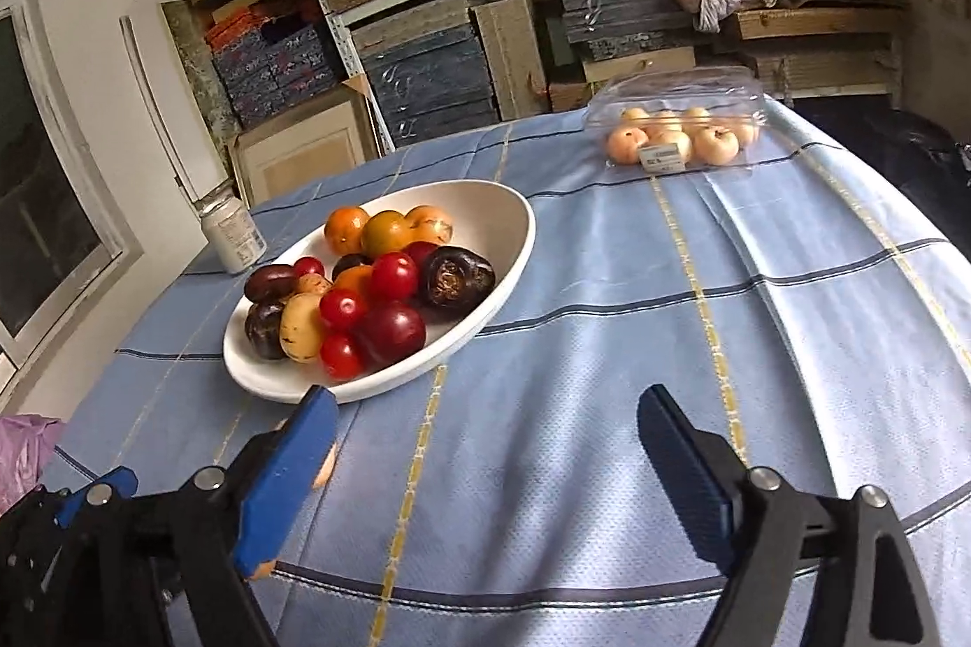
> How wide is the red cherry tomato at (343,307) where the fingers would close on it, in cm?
2.7 cm.
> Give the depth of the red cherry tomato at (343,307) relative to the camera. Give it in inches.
9.6 in.
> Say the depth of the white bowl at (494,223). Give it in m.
0.342 m.
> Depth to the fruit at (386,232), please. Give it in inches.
11.7 in.
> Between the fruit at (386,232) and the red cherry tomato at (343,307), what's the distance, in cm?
7.4 cm.
